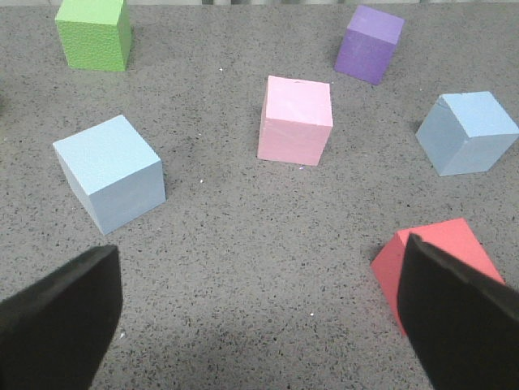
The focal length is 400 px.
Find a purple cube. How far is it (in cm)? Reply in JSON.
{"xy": [370, 44], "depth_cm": 46.4}
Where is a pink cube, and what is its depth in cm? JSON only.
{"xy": [295, 120], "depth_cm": 36.0}
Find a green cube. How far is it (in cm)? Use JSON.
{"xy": [93, 32], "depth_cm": 41.4}
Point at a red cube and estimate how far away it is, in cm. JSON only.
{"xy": [450, 240], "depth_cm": 30.5}
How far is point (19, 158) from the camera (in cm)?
37.0
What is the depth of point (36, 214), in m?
0.338
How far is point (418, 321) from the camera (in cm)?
9.0
